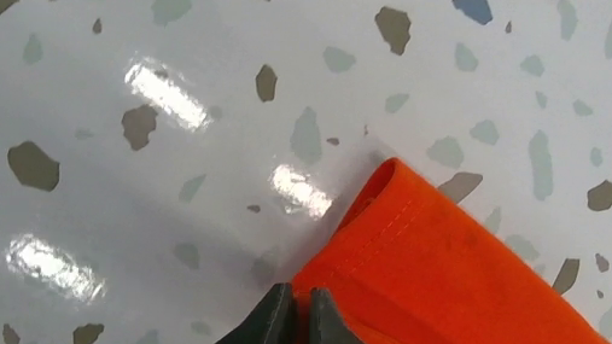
How far should I advance the hand so its fingertips are level with the cloth at 476,312?
(A) 26mm (B) 39mm
Answer: (A)
From the wrist camera view, is the cloth at 476,312 on the gripper's left side?
(A) No (B) Yes
Answer: (A)
